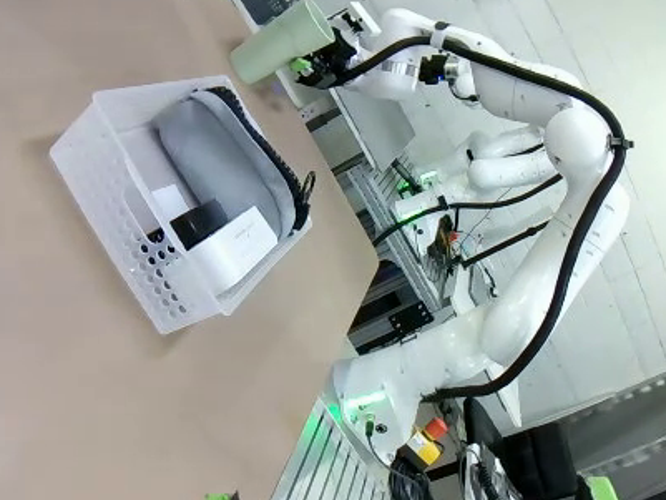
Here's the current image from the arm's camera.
What is the depth value of the spot at (296,259), in cm? Round it. Number only. 84
Please compute the straight-line distance between the spot at (341,175) and the spot at (296,259). [cm] Round it. Number only. 132
Pick the nearer of the spot at (215,401) and the spot at (660,88). spot at (215,401)
What is the depth value of the spot at (593,53), in cm? Round it. Number only. 261
Camera-to-spot at (341,175) range, in cm? Round it. Number only. 213
Find the depth of the spot at (552,294). [cm] Round it. Number only. 92
